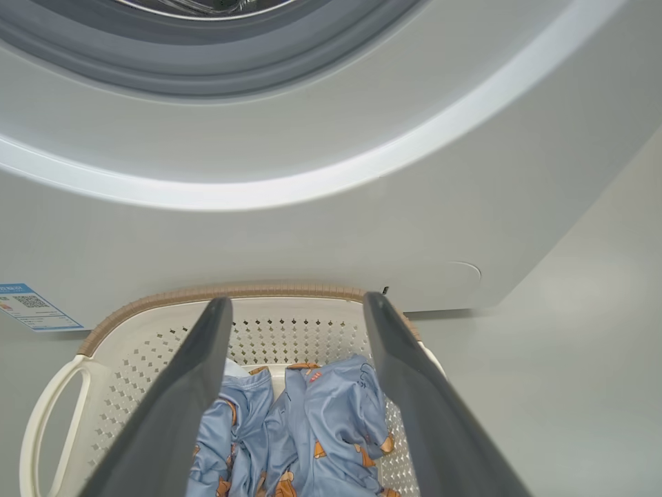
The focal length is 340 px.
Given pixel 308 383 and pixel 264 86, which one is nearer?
pixel 264 86

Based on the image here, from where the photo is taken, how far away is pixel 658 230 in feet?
1.914

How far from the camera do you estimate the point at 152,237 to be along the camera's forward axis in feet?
0.890

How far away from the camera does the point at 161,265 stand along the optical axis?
300 mm

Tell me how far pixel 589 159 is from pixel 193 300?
0.334 meters

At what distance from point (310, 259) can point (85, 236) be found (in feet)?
0.639

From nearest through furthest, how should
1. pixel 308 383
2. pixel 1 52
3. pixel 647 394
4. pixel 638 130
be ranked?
pixel 1 52 < pixel 638 130 < pixel 308 383 < pixel 647 394

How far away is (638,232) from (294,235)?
59.5cm

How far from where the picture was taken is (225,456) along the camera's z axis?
29.0cm

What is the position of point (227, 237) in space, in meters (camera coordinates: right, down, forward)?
(-0.088, -0.009, 0.281)

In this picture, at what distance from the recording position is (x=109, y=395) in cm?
27.9

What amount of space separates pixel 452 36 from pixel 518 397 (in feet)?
1.261

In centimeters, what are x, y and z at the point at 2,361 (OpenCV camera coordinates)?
(-43.4, 14.9, 38.5)

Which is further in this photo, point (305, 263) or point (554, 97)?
point (305, 263)

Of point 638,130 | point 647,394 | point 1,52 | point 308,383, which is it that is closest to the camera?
point 1,52

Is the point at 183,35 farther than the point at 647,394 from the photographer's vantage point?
No

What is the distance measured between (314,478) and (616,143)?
0.338 m

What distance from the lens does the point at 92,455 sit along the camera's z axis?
0.247 meters

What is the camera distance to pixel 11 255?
0.885 ft

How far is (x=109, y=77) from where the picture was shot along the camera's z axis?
0.189 meters

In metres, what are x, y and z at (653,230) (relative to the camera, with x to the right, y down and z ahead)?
(0.517, -0.029, 0.585)

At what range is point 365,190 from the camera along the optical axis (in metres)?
0.260
